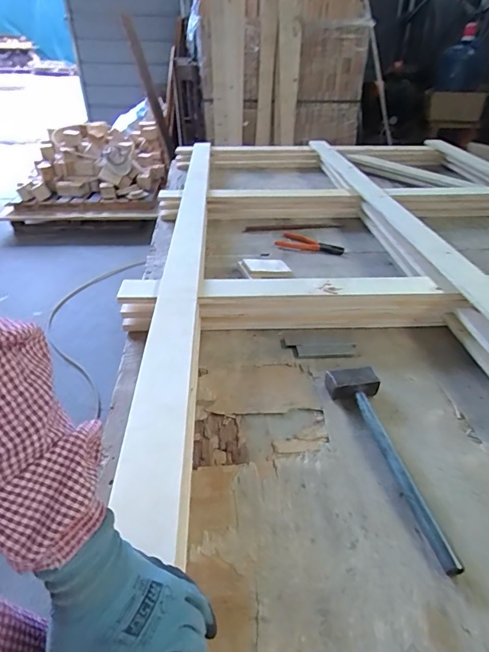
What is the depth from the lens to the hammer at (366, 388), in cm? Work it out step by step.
Edge pixels: (331, 370), (463, 572)
Physical span across the line of sight ≈ 33.6 cm
Span in pixels = sqrt((463 - 331)^2 + (572 - 370)^2) = 241 px
Focal length ≈ 410 px
Distance = focal length * physical span / span in pixels = 410 * 33.6 / 241 = 57.2 cm
